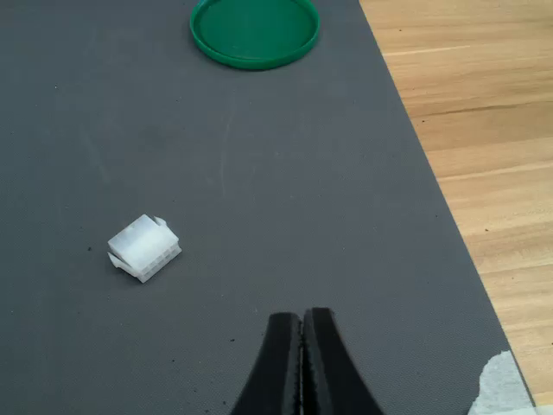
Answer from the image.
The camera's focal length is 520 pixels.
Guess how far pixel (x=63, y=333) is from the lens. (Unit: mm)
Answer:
Pixel (x=63, y=333) sits about 234 mm away.
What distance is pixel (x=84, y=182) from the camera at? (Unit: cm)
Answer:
Approximately 28.4 cm.
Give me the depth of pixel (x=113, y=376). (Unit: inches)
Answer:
I'd say 8.8 in.
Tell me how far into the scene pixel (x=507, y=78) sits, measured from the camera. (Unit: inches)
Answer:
Pixel (x=507, y=78) sits about 13.4 in away.
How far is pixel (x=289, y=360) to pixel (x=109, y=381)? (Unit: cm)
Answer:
They're about 11.4 cm apart.
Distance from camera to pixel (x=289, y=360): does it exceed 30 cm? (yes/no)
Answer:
no
